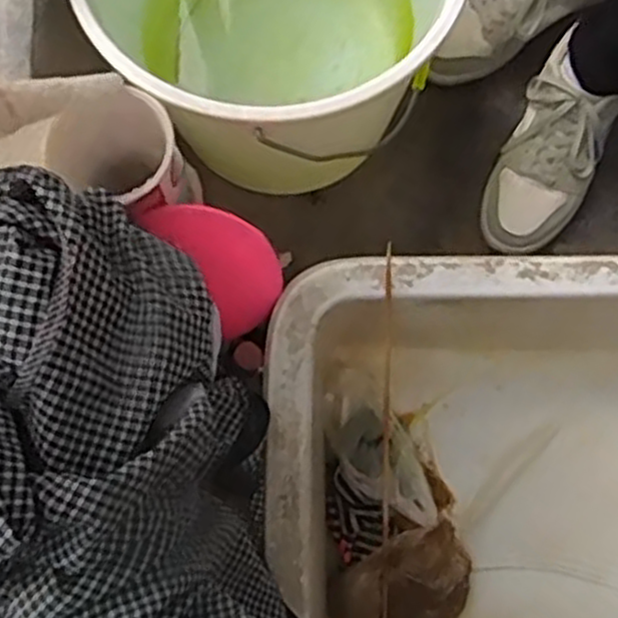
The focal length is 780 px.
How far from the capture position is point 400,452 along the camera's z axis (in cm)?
70.2

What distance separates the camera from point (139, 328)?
1.419 feet

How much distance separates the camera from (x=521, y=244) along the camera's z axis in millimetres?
817

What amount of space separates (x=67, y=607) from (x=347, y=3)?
623 mm

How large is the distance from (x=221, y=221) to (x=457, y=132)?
0.385 meters

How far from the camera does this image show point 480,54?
32.91 inches

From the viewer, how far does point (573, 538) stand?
743mm

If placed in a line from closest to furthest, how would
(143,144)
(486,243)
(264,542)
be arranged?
(264,542) → (143,144) → (486,243)

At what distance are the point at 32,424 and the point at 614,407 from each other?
0.594 metres

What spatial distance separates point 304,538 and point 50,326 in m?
0.288

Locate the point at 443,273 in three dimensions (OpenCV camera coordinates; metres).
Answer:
(0.107, -0.027, 0.620)

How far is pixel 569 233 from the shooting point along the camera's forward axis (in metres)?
0.850

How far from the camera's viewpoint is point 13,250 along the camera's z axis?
0.391 m

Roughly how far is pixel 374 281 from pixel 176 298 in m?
0.213

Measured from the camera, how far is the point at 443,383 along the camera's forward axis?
748 millimetres

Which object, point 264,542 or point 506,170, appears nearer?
point 264,542

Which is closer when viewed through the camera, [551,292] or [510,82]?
[551,292]

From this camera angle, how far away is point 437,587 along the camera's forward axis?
67.0 cm

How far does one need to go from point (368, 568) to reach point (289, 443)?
0.174 m

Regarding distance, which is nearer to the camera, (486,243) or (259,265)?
(259,265)

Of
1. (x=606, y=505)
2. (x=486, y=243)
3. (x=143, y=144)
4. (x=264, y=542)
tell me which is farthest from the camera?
(x=486, y=243)

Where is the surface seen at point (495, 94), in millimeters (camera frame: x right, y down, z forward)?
(202, -231, 856)

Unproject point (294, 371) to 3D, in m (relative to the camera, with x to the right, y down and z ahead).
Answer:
(-0.011, 0.049, 0.608)
